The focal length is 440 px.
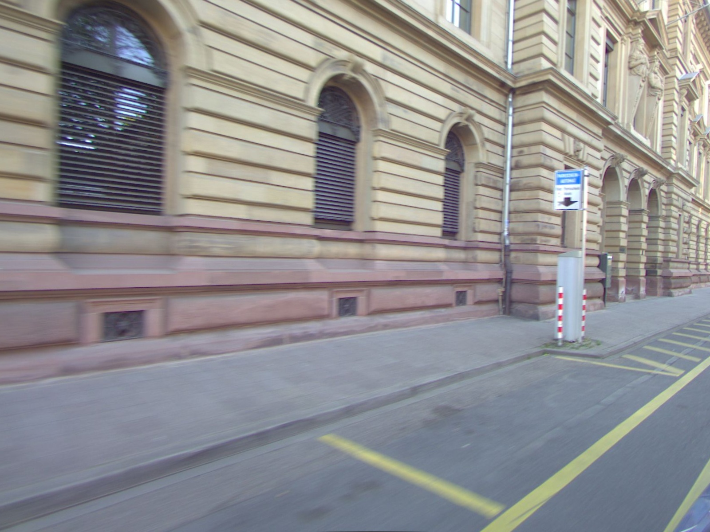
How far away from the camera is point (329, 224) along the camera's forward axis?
7.94m

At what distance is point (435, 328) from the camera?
8.27 metres

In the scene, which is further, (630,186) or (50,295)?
(630,186)

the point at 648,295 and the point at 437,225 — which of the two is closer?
the point at 437,225

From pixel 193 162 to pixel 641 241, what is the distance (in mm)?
18109

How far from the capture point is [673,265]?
1979 centimetres

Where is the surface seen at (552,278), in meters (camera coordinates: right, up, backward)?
(4.94, -0.31, -10.82)

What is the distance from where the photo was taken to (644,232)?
57.5 ft

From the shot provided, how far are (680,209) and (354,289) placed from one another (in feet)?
65.9

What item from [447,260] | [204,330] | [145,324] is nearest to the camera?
[145,324]

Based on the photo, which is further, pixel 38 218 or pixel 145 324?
pixel 145 324

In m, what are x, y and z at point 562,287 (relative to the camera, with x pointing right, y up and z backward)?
(3.77, -0.37, -7.86)

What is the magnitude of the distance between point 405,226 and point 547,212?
446cm

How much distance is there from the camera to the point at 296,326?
670 centimetres

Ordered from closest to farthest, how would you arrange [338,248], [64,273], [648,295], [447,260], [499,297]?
[64,273] < [338,248] < [447,260] < [499,297] < [648,295]

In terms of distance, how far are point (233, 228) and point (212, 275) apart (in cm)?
71

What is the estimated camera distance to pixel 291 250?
6708 millimetres

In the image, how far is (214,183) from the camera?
5.88 meters

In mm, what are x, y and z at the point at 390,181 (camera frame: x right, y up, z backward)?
(658, 1517, -8155)

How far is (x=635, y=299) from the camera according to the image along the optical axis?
54.3ft

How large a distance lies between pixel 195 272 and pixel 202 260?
10.0 inches

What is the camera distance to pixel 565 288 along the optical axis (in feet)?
25.8

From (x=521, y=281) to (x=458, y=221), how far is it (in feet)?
7.08
